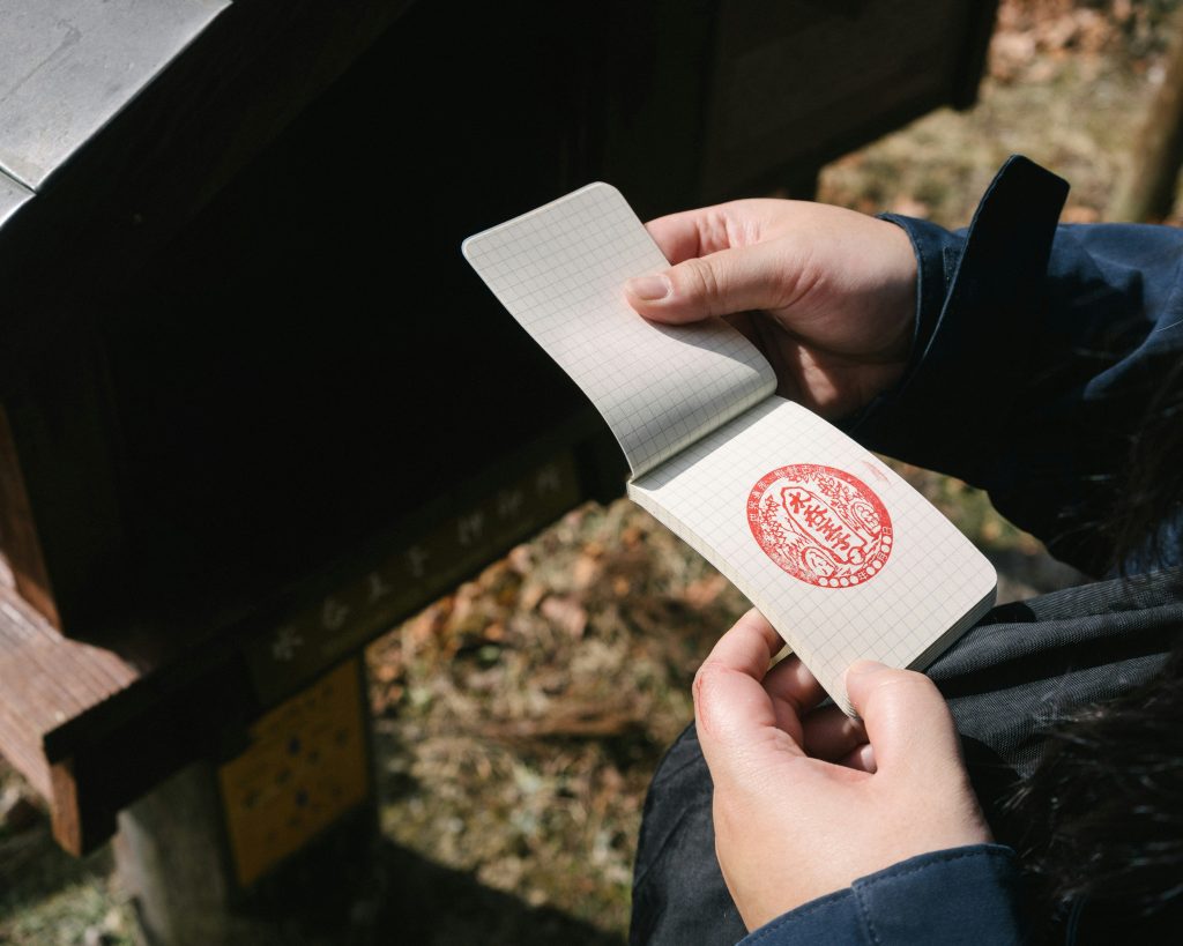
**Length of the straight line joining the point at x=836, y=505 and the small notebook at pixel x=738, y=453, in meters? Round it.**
My estimate is 0.04 meters.

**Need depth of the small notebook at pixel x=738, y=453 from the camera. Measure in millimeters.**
Roughly 638 millimeters from the viewpoint.

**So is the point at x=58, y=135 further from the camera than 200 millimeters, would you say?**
yes

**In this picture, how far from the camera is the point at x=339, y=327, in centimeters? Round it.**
Around 87 centimeters.

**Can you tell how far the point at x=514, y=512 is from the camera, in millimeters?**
Somewhere near 873 millimeters.

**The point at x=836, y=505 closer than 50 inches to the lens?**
yes

